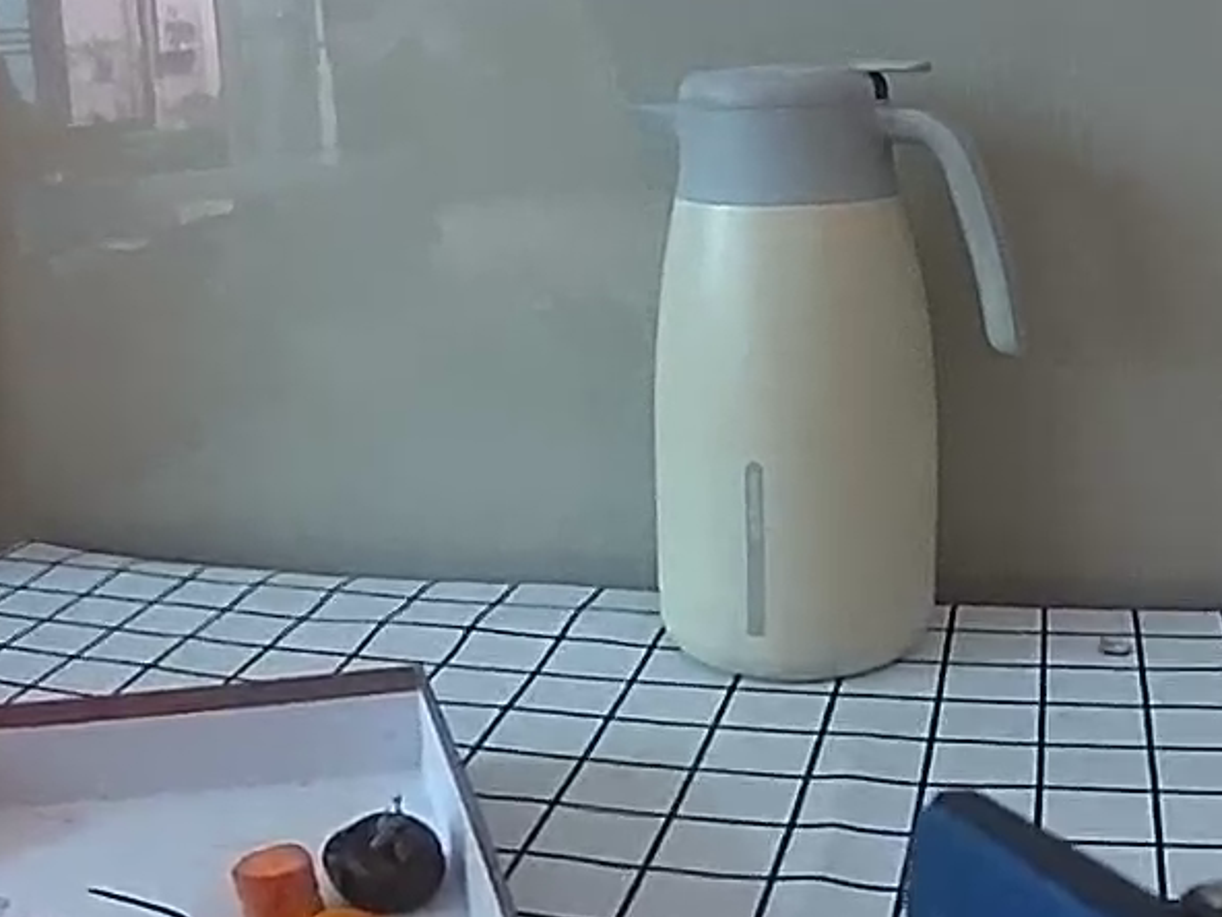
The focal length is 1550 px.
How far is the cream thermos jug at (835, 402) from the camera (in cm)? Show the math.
Real span ≈ 26.5 cm
Edges: (835, 67), (835, 676)
Span in the image = 676 − 67 = 609 px
Distance = focal length × real span / span in the image = 1550 × 26.5 / 609 = 67.4 cm
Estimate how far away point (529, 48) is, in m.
0.774
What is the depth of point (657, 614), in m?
0.761
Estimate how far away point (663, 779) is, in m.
0.596
